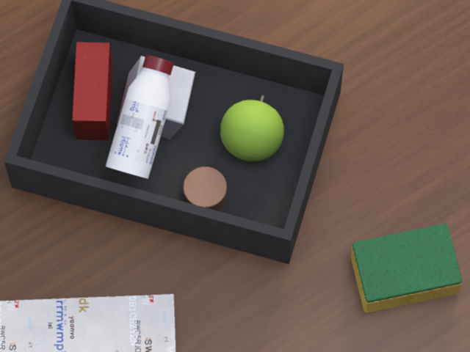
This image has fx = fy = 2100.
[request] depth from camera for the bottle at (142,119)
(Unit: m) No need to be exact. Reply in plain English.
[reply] I'd estimate 2.1 m.
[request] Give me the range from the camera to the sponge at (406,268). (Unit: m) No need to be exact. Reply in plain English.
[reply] Maybe 2.1 m.
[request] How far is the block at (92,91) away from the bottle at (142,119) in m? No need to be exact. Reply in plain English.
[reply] Close to 0.1 m.
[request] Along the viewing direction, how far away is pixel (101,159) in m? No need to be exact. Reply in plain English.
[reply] I'd estimate 2.2 m.
